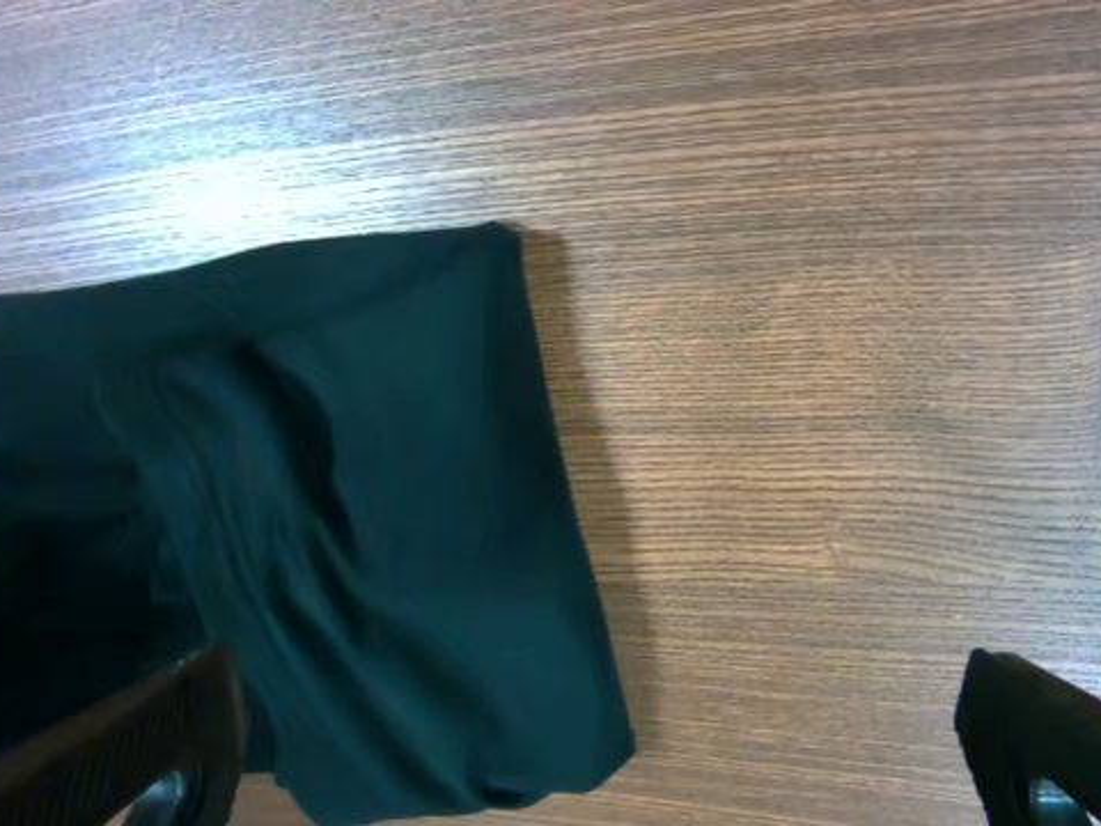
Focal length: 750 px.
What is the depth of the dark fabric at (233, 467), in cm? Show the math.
Actual size ≈ 19.4 cm
Endpoints: (213, 263), (264, 767)
Size in pixels = √((264 - 213)² + (767 - 263)²) = 507 px
Distance = focal length · actual size / size in pixels = 750 · 19.4 / 507 = 28.7 cm
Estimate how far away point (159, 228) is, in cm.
26.4
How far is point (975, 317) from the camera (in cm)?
21.6
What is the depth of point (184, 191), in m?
0.26
